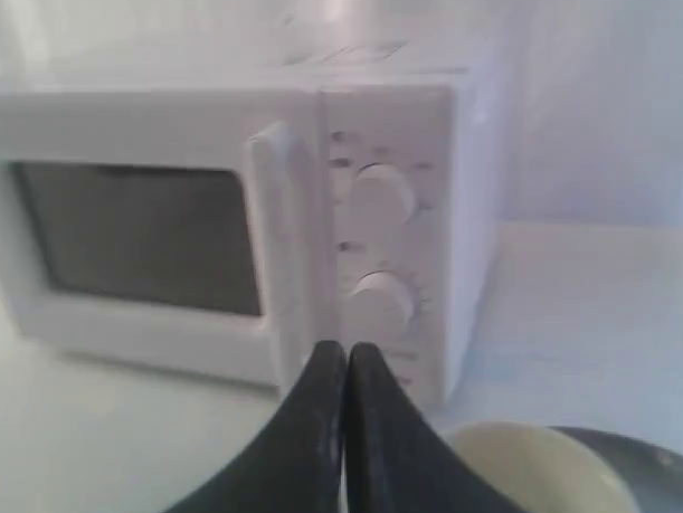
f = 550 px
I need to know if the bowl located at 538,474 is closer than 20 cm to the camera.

No

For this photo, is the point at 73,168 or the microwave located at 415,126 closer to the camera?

The microwave located at 415,126

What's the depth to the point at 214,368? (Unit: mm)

481 mm

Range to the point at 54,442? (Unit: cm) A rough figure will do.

45 cm

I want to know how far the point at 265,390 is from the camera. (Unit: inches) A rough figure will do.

19 in

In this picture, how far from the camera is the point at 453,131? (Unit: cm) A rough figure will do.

30 cm

